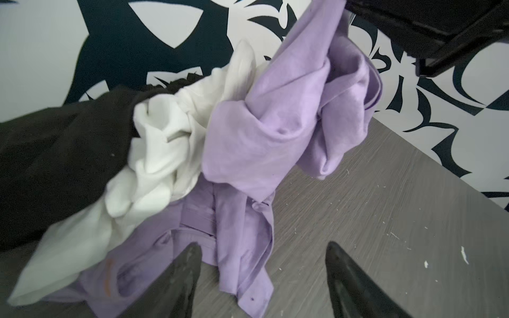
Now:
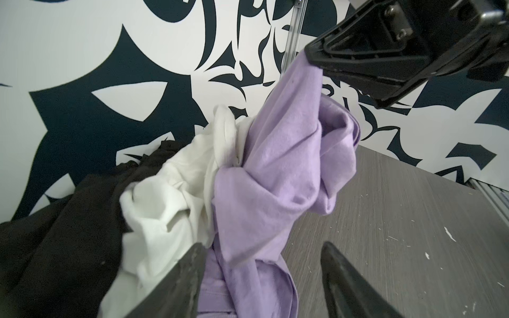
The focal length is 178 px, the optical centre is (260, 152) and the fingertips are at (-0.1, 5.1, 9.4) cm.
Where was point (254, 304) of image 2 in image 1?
[232, 237]
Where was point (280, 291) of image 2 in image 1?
[259, 236]
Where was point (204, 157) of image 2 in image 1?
[218, 92]
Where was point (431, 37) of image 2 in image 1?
out of view
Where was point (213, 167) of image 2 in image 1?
[220, 99]
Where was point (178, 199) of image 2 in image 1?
[183, 120]
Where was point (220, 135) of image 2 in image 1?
[234, 70]
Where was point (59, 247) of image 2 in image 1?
[82, 132]
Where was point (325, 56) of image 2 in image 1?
out of view
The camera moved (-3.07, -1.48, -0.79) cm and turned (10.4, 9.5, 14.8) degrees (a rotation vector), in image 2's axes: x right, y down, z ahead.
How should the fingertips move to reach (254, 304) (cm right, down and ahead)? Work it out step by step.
Match in image 1: (232, 237)
Lens distortion: small
Without the rotation = (232, 237) rotated by (-10.4, -9.5, -14.8) degrees = (227, 294)
Shift in x = 227 - 254 = -27 px
Pixels from centre = 227 - 260 = -33 px
Depth = (focal length * move right - pixels from centre * move ahead) / shift = (178 * (-3.07) - (-33) * (-0.79)) / (-27) = (-546.46 - 26.07) / (-27) = -572.53 / (-27) = 21.2 cm
Right of the camera: about -0.8 cm
Down from the camera: about 17.1 cm
Offset = (right, down, depth) - fingertips = (-0.8, 17.1, 21.2) - (-0.1, 5.1, 9.4) = (-0.7, 12.0, 11.8) cm
Is that point where the fingertips would close? no
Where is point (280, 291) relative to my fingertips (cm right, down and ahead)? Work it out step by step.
Match in image 1: (259, 236)
Lens distortion: small
Without the rotation = (259, 236) rotated by (-10.4, -9.5, -14.8) degrees = (256, 281)
Shift in x = 256 - 280 = -24 px
Pixels from centre = 256 - 260 = -4 px
Depth = (focal length * move right - pixels from centre * move ahead) / shift = (178 * (-3.07) - (-4) * (-0.79)) / (-24) = (-546.46 - 3.16) / (-24) = -549.62 / (-24) = 22.9 cm
Right of the camera: about 2.5 cm
Down from the camera: about 16.8 cm
Offset = (right, down, depth) - fingertips = (2.5, 16.8, 22.9) - (-0.1, 5.1, 9.4) = (2.6, 11.7, 13.5) cm
Is that point where the fingertips would close? no
